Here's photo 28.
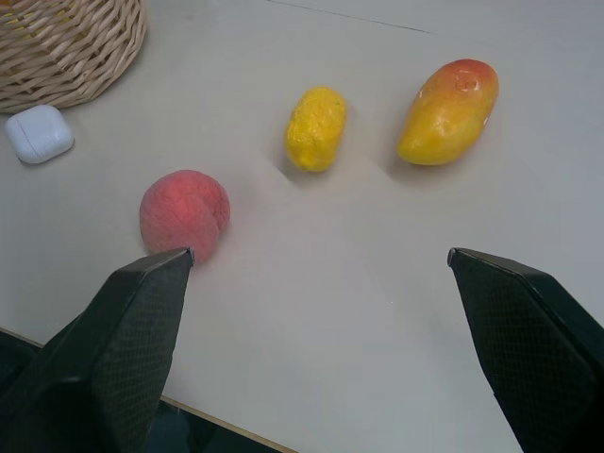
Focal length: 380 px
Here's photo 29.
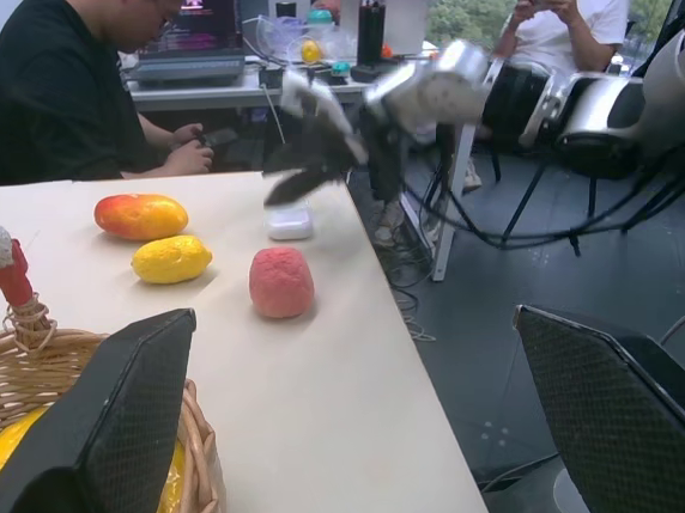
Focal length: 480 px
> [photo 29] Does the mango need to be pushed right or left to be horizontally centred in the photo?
right
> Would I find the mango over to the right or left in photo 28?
right
